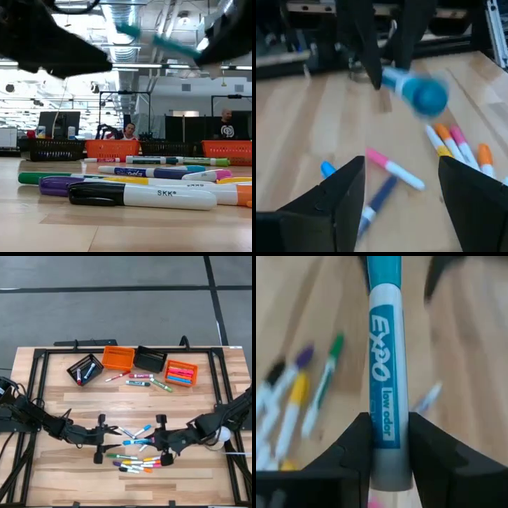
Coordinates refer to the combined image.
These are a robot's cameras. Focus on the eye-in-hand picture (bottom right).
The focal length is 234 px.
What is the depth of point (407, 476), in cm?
9.5
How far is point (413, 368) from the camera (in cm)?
29.2
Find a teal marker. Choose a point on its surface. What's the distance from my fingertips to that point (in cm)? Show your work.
Where the fingertips would meet: at (388, 419), depth ≈ 10.9 cm
Teal marker: at (384, 358), depth ≈ 10.7 cm
Forward = object depth - fingertip depth = 10.7 - 10.9 = -0.2 cm
Right of the fingertips ≈ -0.2 cm
Down from the fingertips ≈ -2.9 cm
Distance = sqrt(forward^2 + right^2 + down^2) = sqrt((-0.2)^2 + (-0.2)^2 + (-2.9)^2) = 2.9 cm
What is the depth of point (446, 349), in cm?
32.1
